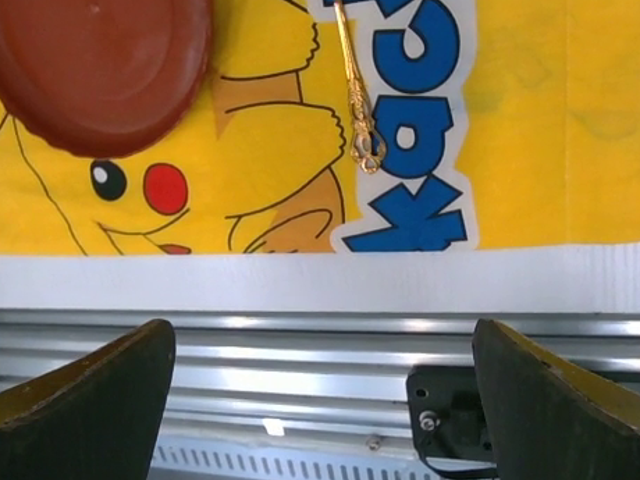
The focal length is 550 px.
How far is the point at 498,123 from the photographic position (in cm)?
27.9

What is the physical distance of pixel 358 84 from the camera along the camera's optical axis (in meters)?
0.292

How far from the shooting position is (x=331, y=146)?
0.312 m

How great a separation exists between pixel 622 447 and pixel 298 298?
299mm

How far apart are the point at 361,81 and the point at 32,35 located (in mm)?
210

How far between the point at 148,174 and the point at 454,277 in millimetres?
204

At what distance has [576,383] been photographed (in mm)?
96

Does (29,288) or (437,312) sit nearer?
(437,312)

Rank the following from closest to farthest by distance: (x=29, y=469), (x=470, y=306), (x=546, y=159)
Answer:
1. (x=29, y=469)
2. (x=546, y=159)
3. (x=470, y=306)

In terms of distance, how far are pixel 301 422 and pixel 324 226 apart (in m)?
0.162

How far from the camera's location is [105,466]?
10.3cm

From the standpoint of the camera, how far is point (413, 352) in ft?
1.160

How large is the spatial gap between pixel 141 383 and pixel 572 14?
0.244m

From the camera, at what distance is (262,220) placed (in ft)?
1.127

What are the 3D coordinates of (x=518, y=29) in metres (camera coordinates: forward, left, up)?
(0.259, -0.095, 0.101)

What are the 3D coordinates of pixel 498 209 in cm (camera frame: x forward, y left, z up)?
(29.8, -9.9, 1.7)

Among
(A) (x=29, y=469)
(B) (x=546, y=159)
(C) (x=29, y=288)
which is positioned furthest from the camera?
(C) (x=29, y=288)

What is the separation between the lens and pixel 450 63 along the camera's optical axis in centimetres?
27.4

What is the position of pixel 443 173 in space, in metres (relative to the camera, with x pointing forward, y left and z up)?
(0.299, -0.068, 0.037)

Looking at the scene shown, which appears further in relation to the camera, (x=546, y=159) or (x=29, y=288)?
(x=29, y=288)

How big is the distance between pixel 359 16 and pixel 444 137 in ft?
0.249

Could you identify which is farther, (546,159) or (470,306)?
(470,306)

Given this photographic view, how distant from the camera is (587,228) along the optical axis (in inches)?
11.30
